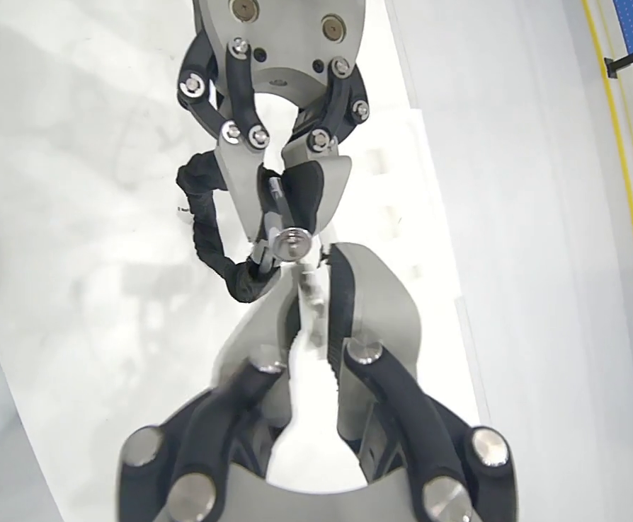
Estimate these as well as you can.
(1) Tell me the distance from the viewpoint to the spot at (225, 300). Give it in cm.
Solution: I'd say 42.5 centimetres.
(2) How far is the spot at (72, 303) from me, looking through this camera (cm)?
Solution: It's 35.8 centimetres away.
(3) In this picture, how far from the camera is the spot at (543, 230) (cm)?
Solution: It's about 169.0 centimetres away.
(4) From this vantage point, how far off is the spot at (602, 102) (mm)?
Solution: Depth: 2069 millimetres.
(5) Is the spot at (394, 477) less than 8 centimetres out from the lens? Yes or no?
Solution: yes
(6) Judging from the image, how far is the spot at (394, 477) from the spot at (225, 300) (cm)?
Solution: approx 38.7 centimetres
